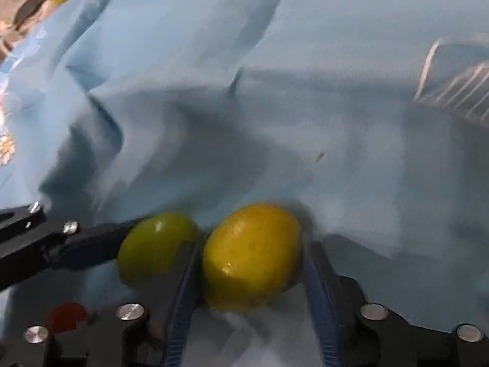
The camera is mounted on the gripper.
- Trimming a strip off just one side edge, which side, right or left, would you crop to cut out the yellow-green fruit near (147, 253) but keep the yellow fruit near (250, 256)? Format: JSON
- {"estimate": "left"}
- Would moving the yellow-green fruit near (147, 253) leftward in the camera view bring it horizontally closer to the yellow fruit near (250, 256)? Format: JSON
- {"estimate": "no"}
